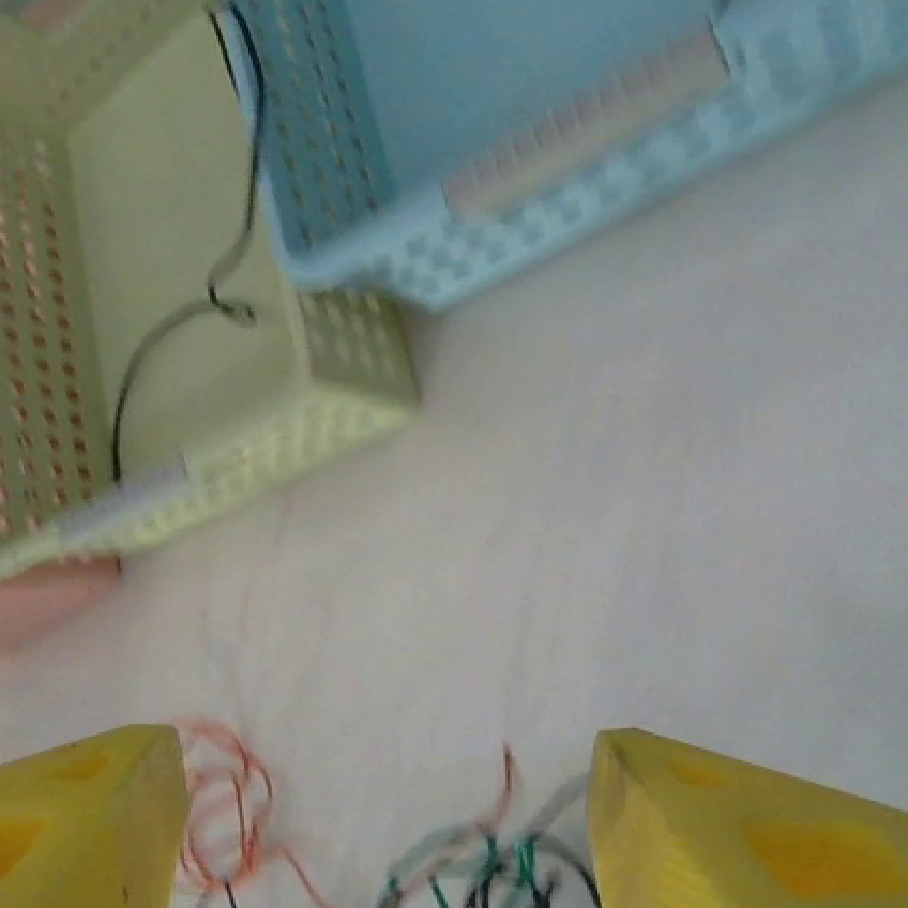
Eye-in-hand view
If I'm the end effector, what's the offset to the blue basket at (480, 106) from my fingertips in m? A rough figure will do. 0.04 meters to the right, 0.05 meters up, 0.29 meters forward.
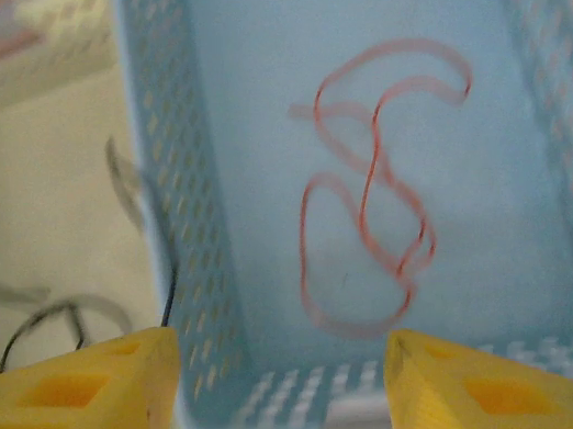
If I'm the end effector, what's the offset to the blue basket at (237, 19) from my fingertips in m? A rough figure will do. 0.03 meters to the left, 0.05 meters up, 0.24 meters forward.
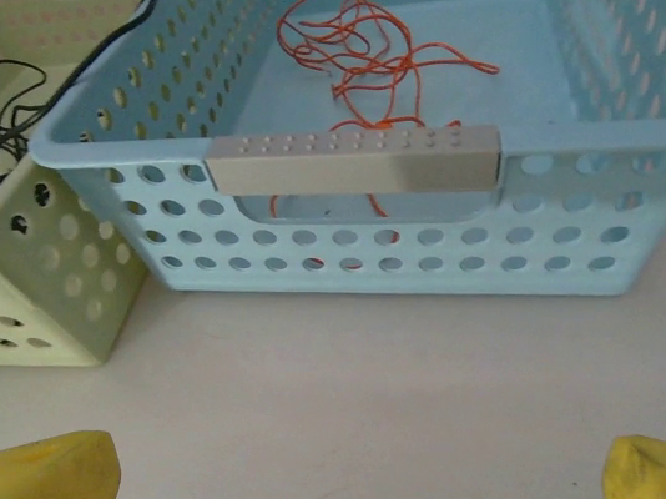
If I'm the end effector, what's the offset to the blue basket at (620, 106) from my fingertips in m? A rough figure will do. 0.11 meters to the right, 0.05 meters up, 0.14 meters forward.
